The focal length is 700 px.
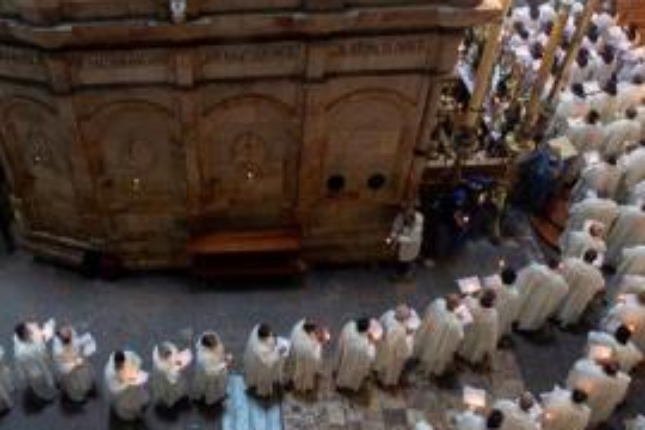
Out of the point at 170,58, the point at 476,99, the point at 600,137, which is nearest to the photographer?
the point at 170,58

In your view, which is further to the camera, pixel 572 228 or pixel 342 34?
pixel 572 228

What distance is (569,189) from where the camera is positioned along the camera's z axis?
1491cm

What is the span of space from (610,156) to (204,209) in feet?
24.8

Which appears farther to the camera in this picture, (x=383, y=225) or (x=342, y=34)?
(x=383, y=225)

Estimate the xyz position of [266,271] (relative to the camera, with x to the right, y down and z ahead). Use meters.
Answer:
(-1.05, 0.96, 12.54)

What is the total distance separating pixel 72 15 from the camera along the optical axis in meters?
9.10

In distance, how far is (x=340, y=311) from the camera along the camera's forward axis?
1269 centimetres

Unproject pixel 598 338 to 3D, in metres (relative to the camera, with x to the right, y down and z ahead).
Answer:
(3.74, 1.65, 11.24)

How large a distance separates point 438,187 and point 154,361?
5957mm

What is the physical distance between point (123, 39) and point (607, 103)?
32.1ft

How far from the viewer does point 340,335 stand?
11.6 meters

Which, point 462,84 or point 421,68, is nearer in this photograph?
point 421,68

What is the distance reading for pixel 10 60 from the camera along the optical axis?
976cm

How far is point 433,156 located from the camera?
13.2m

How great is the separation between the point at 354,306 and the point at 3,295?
20.5 feet

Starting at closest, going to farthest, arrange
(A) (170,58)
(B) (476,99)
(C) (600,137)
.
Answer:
(A) (170,58)
(B) (476,99)
(C) (600,137)

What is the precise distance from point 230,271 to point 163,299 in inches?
51.4

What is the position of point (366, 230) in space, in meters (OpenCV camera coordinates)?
(0.70, 0.23, 13.06)

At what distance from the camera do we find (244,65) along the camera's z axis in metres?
10.2

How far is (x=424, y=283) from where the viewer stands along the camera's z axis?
13257 millimetres

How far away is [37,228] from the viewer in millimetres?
12342

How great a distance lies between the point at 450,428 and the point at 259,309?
345 cm
